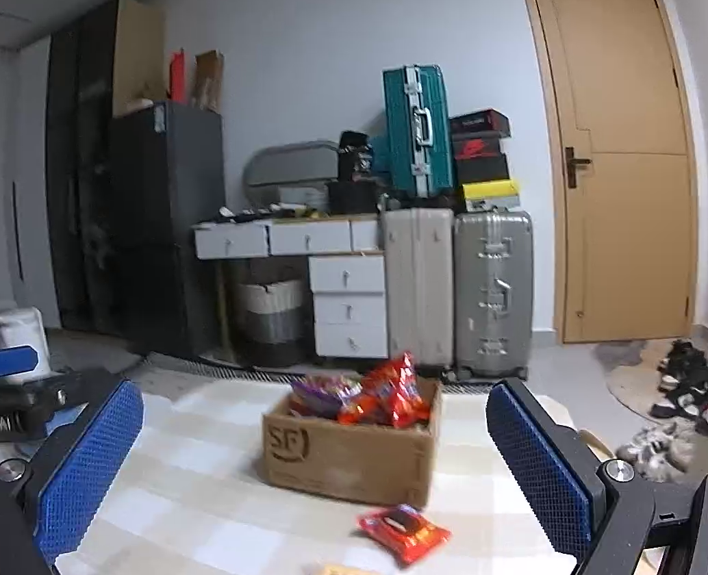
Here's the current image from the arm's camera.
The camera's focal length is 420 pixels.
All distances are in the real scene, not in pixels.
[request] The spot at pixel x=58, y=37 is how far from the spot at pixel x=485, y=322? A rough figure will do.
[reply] 4.1 m
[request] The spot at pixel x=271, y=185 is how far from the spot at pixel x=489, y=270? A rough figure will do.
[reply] 1.5 m
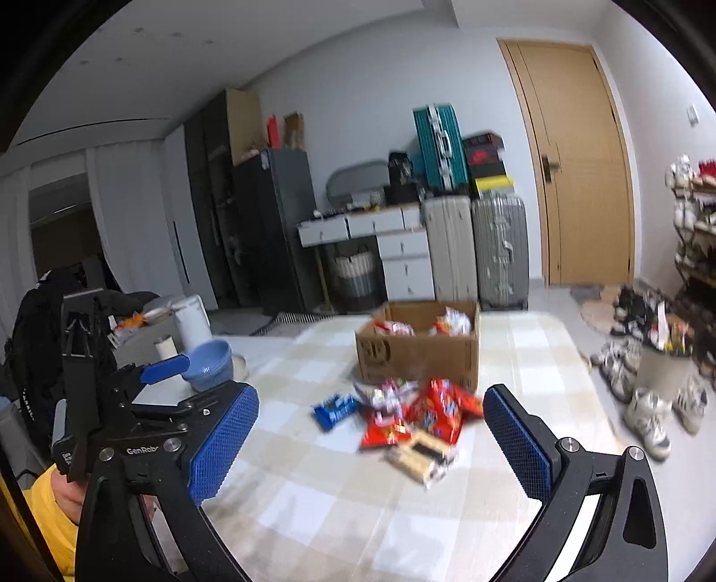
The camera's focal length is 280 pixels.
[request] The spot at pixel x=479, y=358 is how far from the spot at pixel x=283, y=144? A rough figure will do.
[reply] 3.1 m
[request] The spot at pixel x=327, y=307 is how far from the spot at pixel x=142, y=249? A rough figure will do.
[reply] 2.8 m
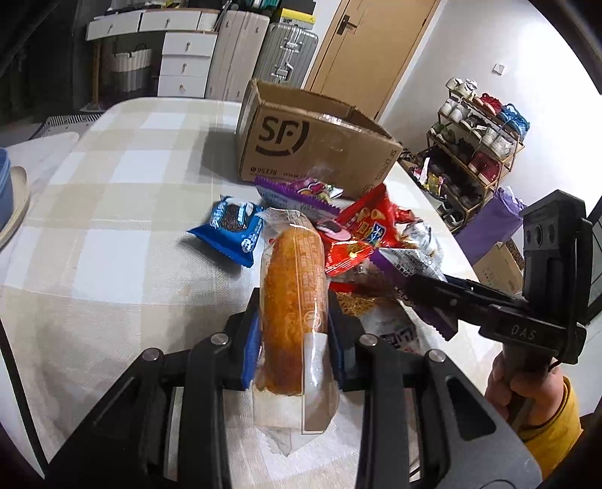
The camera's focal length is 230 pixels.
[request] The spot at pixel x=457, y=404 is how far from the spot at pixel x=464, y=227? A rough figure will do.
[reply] 2.1 m
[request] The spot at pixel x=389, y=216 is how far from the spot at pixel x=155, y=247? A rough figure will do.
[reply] 0.3 m
